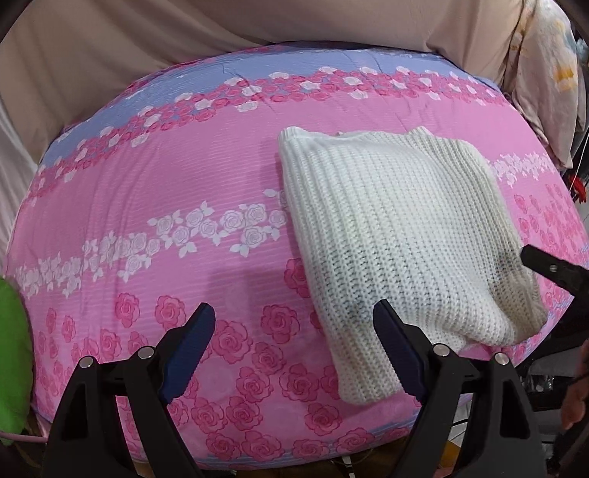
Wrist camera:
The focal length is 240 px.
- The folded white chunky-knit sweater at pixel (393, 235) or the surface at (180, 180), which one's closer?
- the folded white chunky-knit sweater at pixel (393, 235)
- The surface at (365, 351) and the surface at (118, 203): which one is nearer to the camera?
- the surface at (365, 351)
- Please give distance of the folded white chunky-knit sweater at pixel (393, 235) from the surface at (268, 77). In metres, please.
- 0.392 meters
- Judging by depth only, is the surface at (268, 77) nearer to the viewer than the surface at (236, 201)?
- no
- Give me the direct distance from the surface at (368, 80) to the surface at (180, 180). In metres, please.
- 0.381 meters
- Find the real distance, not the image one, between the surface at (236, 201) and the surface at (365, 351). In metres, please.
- 0.196 meters
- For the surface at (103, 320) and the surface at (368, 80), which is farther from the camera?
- the surface at (368, 80)
